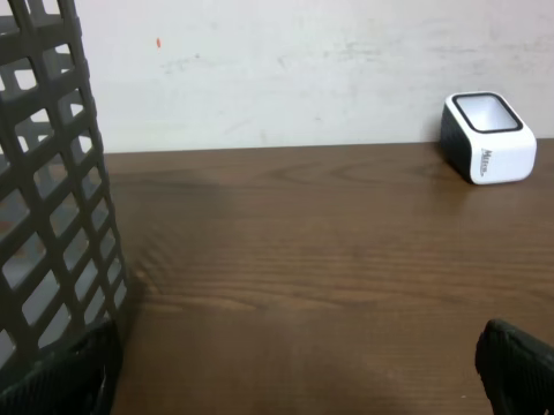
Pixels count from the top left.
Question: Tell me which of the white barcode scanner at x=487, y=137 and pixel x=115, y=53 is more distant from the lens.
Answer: pixel x=115, y=53

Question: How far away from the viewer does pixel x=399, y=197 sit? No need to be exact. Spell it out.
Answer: forty-five centimetres

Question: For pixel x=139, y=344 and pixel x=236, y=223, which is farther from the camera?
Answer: pixel x=236, y=223

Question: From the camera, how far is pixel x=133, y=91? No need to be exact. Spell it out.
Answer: fifty-eight centimetres

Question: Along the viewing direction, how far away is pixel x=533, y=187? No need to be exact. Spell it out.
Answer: forty-five centimetres

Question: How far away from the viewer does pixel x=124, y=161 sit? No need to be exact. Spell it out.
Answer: fifty-nine centimetres

